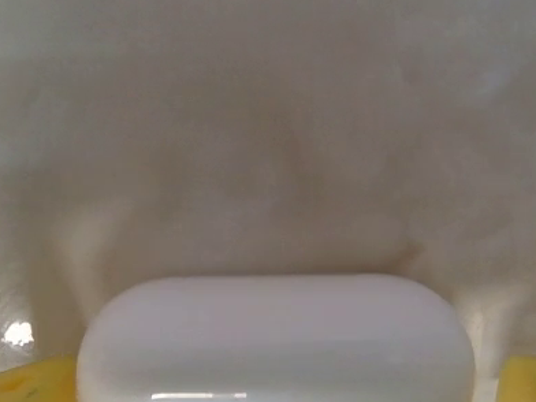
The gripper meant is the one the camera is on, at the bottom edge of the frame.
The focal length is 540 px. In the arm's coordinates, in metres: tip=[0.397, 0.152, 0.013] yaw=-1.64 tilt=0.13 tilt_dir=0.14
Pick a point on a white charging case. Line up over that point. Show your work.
White charging case: at (278, 389)
Spot straight below the gripper: (295, 382)
Error right in the image ≈ -0.002 m
Error up in the image ≈ 0.013 m
Image right, in the arm's axes = (cos(yaw), sin(yaw)) = (cos(-1.64), sin(-1.64)) = (-0.069, -0.998)
Image up, in the arm's axes = (-sin(yaw), cos(yaw)) = (0.998, -0.069)
Move = error right × image right + error up × image up = -0.002 × (-0.069, -0.998) + 0.013 × (0.998, -0.069) = (0.013, 0.001) m
New position = tip + move = (0.397, 0.152) + (0.013, 0.001) = (0.410, 0.153) m
Distance to move = √(0.013² + 0.001²) = 0.013 m
Already lined up (within 0.02 m)? 0.013 < 0.02, so yes
